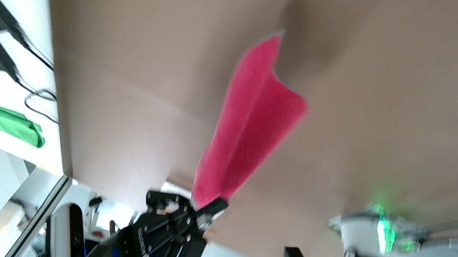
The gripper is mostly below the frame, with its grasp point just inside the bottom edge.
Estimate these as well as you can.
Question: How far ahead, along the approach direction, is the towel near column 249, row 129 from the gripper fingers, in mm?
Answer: 307 mm

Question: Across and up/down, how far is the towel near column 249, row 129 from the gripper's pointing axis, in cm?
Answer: Right by 5.9 cm, up by 5.0 cm

